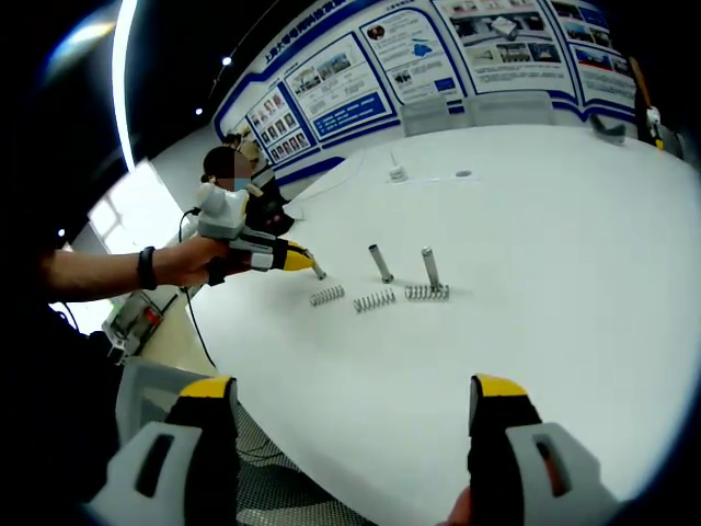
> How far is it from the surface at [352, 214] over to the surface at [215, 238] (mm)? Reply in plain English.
I get 325 millimetres.
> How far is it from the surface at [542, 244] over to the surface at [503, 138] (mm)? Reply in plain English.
I get 575 millimetres.
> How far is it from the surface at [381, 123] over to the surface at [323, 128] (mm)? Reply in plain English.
I get 803 millimetres.
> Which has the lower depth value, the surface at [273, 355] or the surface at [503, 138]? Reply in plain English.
That's the surface at [273, 355].
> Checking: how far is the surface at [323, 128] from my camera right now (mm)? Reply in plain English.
Its depth is about 2444 millimetres.
